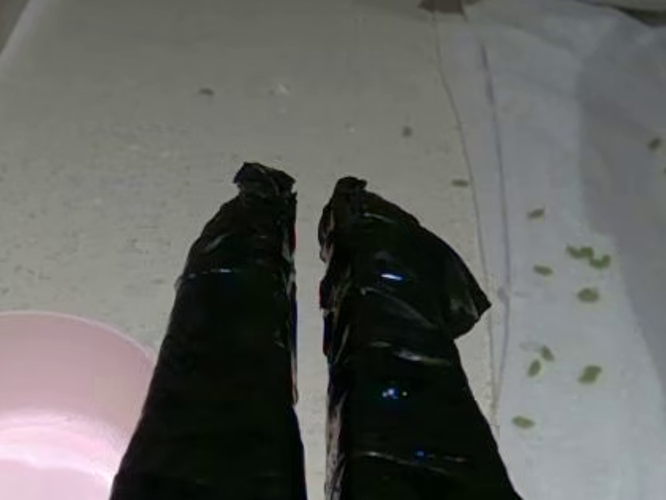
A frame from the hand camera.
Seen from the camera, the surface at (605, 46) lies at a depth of 0.620 m.
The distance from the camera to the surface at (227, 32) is 0.619 m.
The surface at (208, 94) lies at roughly 0.568 m from the camera.
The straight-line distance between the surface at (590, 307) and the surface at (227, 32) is 0.280 m.
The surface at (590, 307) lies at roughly 0.461 m from the camera.
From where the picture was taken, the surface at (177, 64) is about 0.591 m away.
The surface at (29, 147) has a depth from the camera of 0.517 m.
